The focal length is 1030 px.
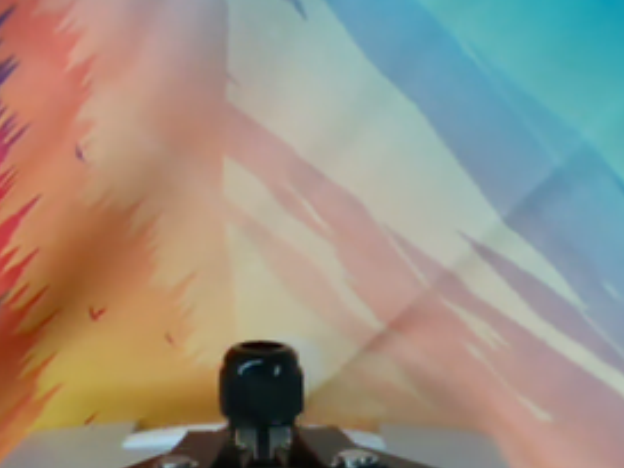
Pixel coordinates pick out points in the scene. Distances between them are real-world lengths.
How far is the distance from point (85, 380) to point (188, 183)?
0.080m

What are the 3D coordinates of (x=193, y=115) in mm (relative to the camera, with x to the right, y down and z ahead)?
(-41, -41, 350)

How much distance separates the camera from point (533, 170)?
0.358 meters

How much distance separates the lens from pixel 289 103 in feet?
1.151

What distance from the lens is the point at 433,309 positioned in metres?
0.366

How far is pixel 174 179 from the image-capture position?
13.95 inches

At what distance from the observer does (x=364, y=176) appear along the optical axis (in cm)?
35.7

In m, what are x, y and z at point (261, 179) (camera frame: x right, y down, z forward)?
(-0.017, -0.019, 0.355)

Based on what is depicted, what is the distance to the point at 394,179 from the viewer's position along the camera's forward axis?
357 mm

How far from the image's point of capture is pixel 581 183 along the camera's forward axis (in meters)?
0.360

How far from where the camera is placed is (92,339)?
364mm

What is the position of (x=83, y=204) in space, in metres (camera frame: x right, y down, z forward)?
(-0.079, -0.010, 0.355)

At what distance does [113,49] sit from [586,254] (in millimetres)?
178

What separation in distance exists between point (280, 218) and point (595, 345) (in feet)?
0.394

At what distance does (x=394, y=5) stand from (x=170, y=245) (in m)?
0.113

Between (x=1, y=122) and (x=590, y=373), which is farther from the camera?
(x=590, y=373)

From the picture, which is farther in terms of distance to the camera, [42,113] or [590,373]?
[590,373]

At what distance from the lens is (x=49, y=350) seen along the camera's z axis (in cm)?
36.4

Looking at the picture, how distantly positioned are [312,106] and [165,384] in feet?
0.367

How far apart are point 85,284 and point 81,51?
0.081 metres
